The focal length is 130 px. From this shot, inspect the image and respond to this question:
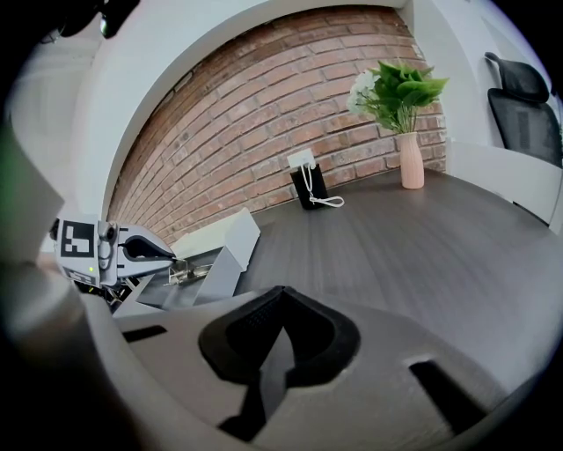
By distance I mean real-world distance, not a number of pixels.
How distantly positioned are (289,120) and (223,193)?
1.272 feet

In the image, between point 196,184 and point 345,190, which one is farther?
point 196,184

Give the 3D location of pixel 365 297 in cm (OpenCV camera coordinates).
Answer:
(8.8, 8.2, 11.8)

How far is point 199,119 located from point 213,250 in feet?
1.77

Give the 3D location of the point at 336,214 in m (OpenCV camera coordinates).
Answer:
(0.121, -0.015, 0.290)

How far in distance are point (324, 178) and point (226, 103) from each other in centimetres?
45.6

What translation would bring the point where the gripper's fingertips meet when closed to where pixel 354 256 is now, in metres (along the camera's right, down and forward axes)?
(0.107, -0.003, 0.065)

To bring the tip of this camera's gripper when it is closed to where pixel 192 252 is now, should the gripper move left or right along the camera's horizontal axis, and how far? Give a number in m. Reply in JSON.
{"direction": "left", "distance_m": 0.175}

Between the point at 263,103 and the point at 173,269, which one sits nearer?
the point at 173,269

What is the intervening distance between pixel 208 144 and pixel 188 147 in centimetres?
11.5

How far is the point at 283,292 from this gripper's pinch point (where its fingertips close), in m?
0.01

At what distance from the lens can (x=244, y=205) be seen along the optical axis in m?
0.55

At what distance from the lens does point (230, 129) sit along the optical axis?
16.42 inches

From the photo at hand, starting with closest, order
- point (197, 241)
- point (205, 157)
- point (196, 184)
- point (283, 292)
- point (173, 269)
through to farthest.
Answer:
point (283, 292) < point (173, 269) < point (197, 241) < point (205, 157) < point (196, 184)

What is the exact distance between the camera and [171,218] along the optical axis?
674mm

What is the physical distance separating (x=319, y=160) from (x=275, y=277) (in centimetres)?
39.7

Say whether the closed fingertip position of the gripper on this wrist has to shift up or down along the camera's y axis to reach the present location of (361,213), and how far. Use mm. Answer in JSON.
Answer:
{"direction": "up", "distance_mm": 68}

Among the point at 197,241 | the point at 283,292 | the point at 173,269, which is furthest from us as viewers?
the point at 197,241

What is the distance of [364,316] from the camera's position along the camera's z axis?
11.5 cm

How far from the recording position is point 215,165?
48.9 centimetres

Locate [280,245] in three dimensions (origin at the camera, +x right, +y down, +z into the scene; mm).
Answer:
(-7, 50, 272)

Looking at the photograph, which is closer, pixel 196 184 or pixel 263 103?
pixel 263 103

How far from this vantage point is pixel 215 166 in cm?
49.2

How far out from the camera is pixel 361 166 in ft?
1.34

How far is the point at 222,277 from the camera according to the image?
0.591ft

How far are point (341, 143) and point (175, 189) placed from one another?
78.9 cm

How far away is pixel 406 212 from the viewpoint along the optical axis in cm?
19.1
